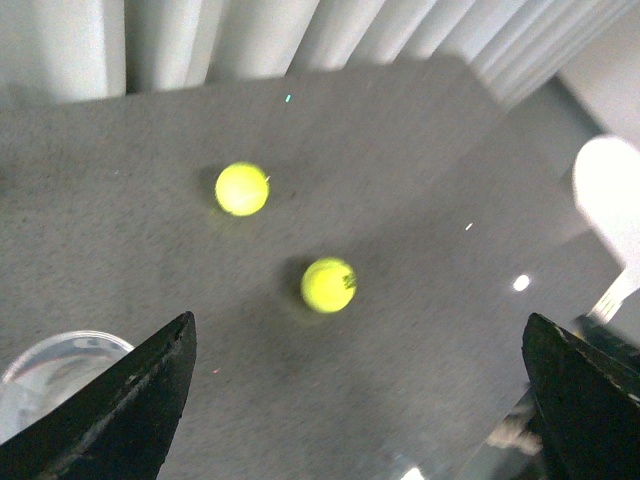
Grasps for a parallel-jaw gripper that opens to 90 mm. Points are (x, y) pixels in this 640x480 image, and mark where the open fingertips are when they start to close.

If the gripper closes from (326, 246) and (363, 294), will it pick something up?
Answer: No

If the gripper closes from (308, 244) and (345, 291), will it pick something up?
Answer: No

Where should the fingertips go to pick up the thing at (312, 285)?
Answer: [[302, 261], [344, 315]]

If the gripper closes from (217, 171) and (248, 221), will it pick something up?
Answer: Yes

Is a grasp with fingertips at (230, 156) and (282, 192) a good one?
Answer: No

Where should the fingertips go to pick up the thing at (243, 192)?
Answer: [[209, 178], [269, 210]]

